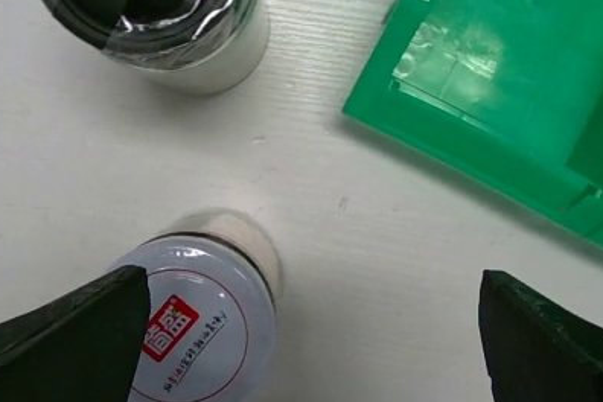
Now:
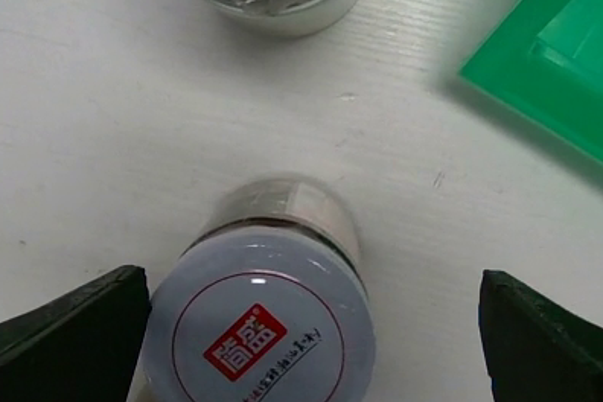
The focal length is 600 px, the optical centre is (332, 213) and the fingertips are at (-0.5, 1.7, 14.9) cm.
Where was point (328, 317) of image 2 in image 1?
[232, 302]
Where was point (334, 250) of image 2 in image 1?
[241, 255]
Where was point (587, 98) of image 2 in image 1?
[441, 121]
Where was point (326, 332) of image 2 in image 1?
[231, 314]
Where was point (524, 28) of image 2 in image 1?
[381, 70]
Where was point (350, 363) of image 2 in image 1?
[253, 341]
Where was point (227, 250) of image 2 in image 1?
[148, 253]
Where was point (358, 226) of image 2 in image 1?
[279, 249]
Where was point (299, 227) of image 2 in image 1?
[212, 237]
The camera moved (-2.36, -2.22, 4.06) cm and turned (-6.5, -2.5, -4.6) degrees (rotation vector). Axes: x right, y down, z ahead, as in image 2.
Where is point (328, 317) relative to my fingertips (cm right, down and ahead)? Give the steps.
Match in image 1: (232, 302)
Lens distortion: small
Corrected for the turn = (232, 302) rotated by (6.5, 2.5, 4.6) degrees = (256, 226)
Shift in y = 226 - 317 = -91 px
Pixels from centre = 226 - 213 = 13 px
Depth = (focal length * move down - pixels from centre * move ahead) / shift = (600 * (-2.22) - 13 * 4.06) / (-91) = (-1332 - 52.78) / (-91) = -1384.78 / (-91) = 15.2 cm
Right of the camera = (x - centre x) * depth / focal length = (328 - 332) * 15.2 / 600 = -0.1 cm
Down from the camera = (y - centre y) * depth / focal length = (317 - 213) * 15.2 / 600 = 2.6 cm
Offset = (right, down, depth) - fingertips = (-0.1, 2.6, 15.2) - (-0.5, 1.7, 14.9) = (0.4, 0.9, 0.3) cm
Between the fingers? yes
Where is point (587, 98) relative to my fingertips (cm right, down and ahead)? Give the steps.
Match in image 1: (441, 121)
Lens distortion: small
Corrected for the turn = (441, 121) rotated by (6.5, 2.5, 4.6) degrees = (481, 59)
Shift in x = 481 - 587 = -106 px
Pixels from centre = 481 - 332 = 149 px
Depth = (focal length * move right - pixels from centre * move ahead) / shift = (600 * (-2.36) - 149 * 4.06) / (-106) = (-1416 - 604.94) / (-106) = -2020.94 / (-106) = 19.1 cm
Right of the camera = (x - centre x) * depth / focal length = (587 - 332) * 19.1 / 600 = 8.1 cm
Down from the camera = (y - centre y) * depth / focal length = (98 - 213) * 19.1 / 600 = -3.7 cm
Offset = (right, down, depth) - fingertips = (8.1, -3.7, 19.1) - (-0.5, 1.7, 14.9) = (8.6, -5.4, 4.2) cm
Between the fingers? no
